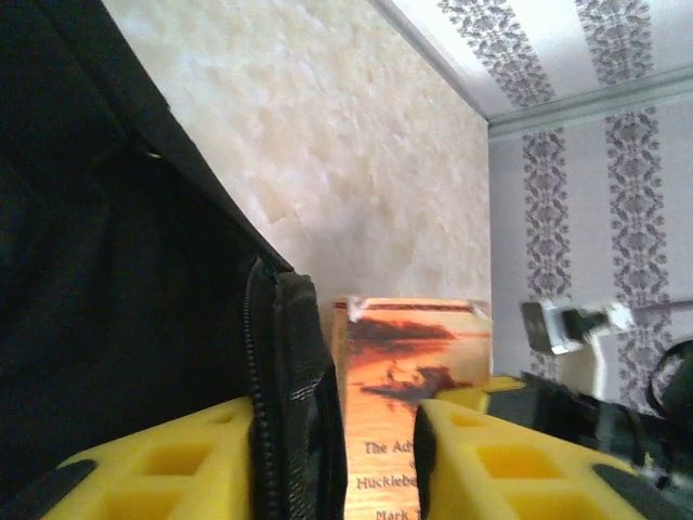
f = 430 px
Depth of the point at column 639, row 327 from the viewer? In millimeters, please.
Its depth is about 656mm.
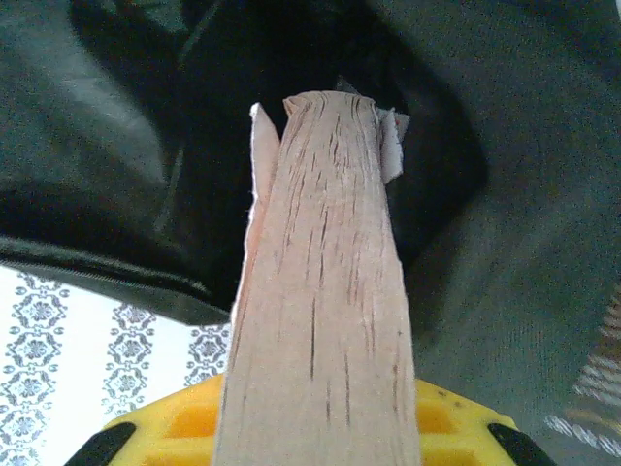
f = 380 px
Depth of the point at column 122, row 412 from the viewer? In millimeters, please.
Its depth is about 640mm.
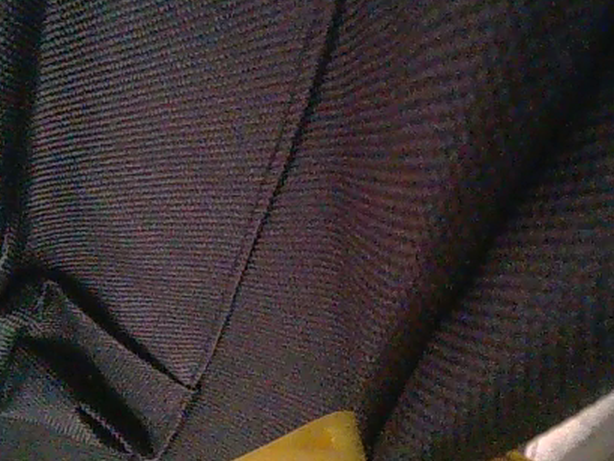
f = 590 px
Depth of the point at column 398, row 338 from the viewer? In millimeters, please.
Its depth is about 72mm.
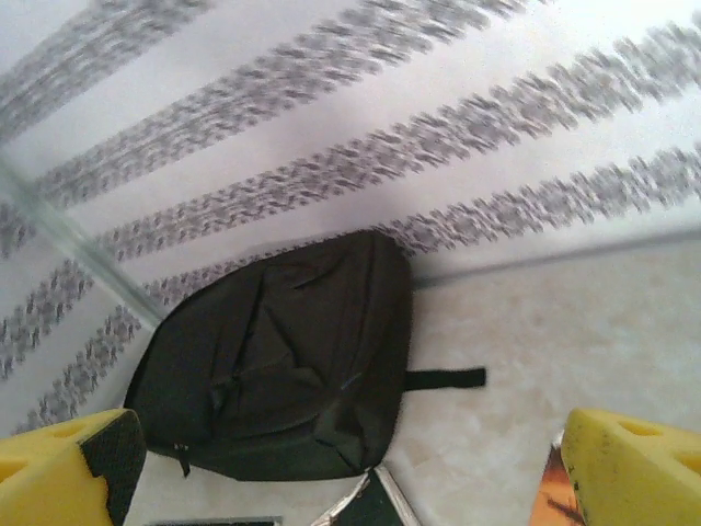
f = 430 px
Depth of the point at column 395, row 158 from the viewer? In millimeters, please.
Its depth is about 549mm.
